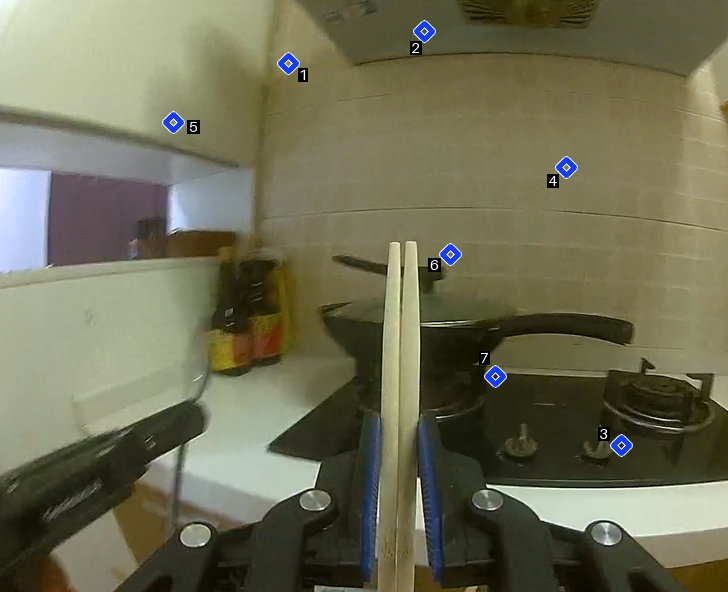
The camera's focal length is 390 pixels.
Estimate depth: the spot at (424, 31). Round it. Approximately 0.74 m.
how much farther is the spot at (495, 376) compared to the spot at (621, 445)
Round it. Roughly 0.34 m.
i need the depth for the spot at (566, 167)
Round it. Around 0.76 m.
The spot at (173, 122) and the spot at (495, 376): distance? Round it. My estimate is 0.86 m.
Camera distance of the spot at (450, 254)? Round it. Estimated at 0.86 m.
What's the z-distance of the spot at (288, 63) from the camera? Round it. Maybe 0.96 m.
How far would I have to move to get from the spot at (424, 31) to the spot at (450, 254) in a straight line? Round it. roughly 0.54 m
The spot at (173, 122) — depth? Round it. Roughly 0.69 m.
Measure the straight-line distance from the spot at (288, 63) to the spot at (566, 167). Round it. The distance is about 0.80 m.
